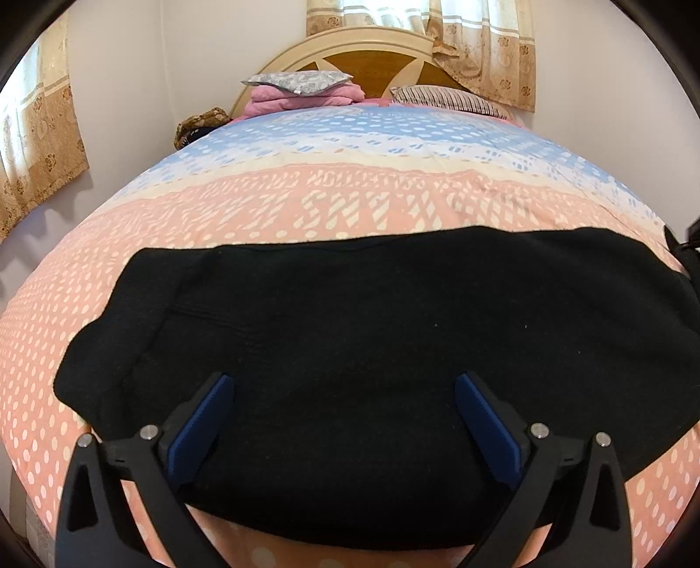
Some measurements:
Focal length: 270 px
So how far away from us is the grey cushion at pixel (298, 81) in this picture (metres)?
0.92 m

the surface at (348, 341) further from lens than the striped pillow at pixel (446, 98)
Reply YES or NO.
NO

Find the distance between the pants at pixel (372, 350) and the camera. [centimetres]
10 cm

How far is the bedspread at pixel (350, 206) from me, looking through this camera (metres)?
0.24 m

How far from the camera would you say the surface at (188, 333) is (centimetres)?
12 cm

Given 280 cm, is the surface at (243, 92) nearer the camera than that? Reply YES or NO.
YES

